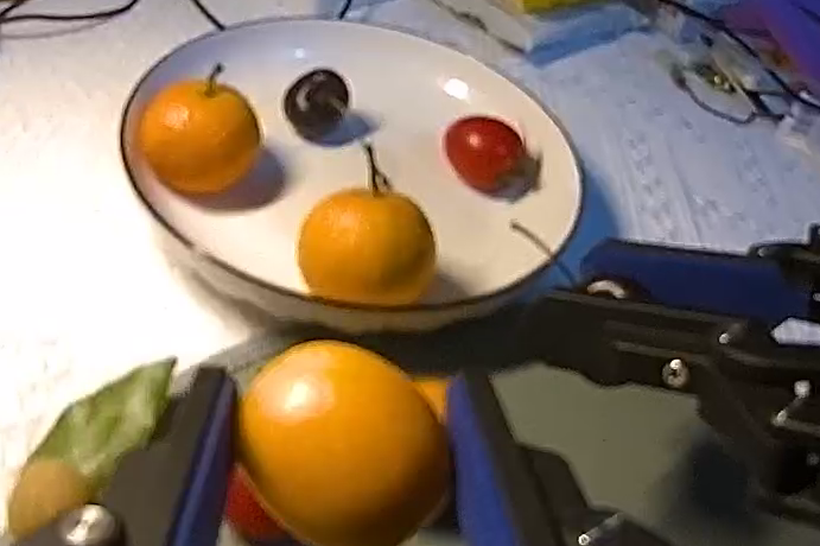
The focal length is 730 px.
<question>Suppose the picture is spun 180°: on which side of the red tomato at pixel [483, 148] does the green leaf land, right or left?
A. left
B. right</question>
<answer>B.</answer>
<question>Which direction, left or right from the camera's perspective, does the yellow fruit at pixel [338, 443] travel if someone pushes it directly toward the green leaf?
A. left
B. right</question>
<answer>A.</answer>
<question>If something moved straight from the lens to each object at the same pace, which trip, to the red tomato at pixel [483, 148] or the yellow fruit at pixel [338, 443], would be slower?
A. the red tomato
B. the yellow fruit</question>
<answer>A.</answer>
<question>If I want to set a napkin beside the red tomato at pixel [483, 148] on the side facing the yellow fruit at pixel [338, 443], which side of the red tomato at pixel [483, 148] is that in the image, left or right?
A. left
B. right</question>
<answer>A.</answer>
